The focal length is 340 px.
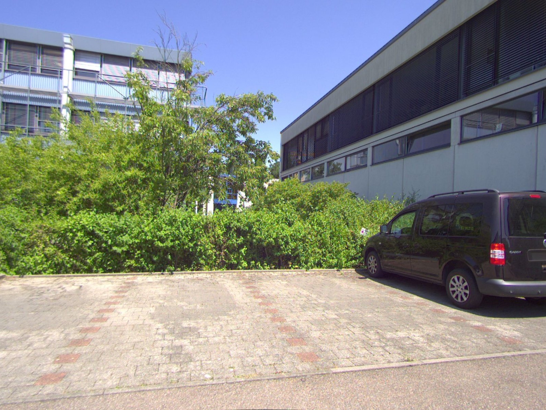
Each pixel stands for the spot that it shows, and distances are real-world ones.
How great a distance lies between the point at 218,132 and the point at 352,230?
559cm

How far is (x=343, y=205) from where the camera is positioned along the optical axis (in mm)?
12188

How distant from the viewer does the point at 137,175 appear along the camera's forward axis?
8575mm

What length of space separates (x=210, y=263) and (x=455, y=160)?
9150mm

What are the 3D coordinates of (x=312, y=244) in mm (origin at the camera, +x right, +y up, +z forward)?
(1040, -1018, 8951)

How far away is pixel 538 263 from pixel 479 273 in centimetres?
81

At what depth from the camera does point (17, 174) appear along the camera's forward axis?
29.5 feet

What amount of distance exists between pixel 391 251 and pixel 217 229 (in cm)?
405

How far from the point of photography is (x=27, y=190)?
882 cm

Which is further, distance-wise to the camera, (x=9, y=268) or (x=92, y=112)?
(x=92, y=112)

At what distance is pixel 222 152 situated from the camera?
36.6 feet

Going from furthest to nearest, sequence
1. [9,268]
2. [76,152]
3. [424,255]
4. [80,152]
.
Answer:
[80,152] → [76,152] → [9,268] → [424,255]

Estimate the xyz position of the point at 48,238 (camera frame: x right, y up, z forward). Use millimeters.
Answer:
(-4986, -715, 7356)

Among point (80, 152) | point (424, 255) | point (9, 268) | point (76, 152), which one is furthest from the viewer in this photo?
point (80, 152)

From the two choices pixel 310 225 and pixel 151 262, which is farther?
pixel 310 225

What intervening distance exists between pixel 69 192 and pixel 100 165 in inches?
62.3

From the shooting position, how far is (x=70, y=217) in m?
7.31

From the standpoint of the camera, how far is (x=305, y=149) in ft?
90.3

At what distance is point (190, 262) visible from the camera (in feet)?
28.1

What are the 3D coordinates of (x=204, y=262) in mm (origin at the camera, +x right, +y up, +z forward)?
(-1701, -1376, 8268)

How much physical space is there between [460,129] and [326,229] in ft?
22.1

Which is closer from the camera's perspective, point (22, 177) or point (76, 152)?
point (76, 152)

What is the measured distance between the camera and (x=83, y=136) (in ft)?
27.7
